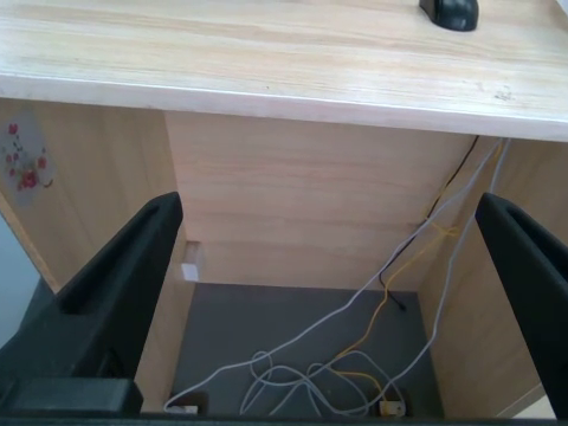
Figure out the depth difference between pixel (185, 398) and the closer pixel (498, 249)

87.0cm

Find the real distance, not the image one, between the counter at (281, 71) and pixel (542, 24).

31.9cm

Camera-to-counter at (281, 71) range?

31.5cm

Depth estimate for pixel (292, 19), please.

39.0cm

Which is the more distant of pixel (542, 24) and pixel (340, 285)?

pixel (340, 285)

